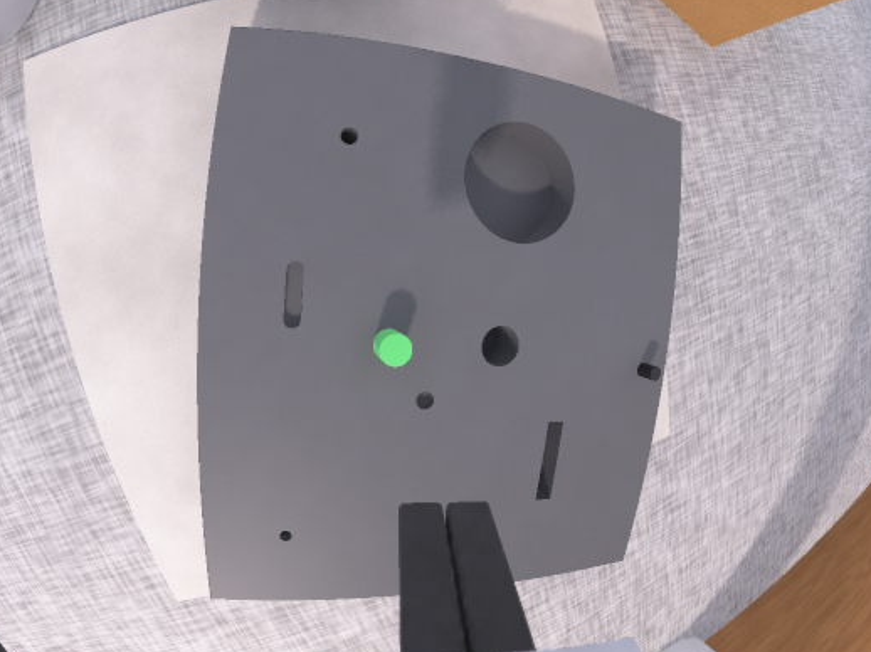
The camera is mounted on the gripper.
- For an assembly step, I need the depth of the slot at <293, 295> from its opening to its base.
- ~0.4 centimeters
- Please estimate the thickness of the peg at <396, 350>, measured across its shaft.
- ~1.1 centimeters
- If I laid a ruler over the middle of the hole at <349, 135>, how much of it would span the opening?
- ~0.6 centimeters
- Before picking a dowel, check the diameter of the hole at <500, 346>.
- ~1.5 centimeters
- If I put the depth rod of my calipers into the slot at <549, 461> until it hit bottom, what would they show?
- ~1.1 centimeters
